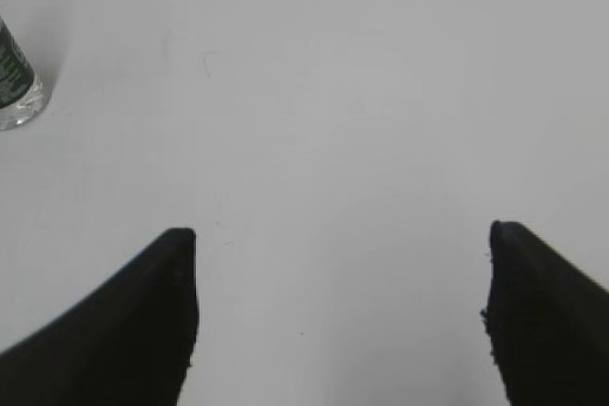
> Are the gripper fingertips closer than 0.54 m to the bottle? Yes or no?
Yes
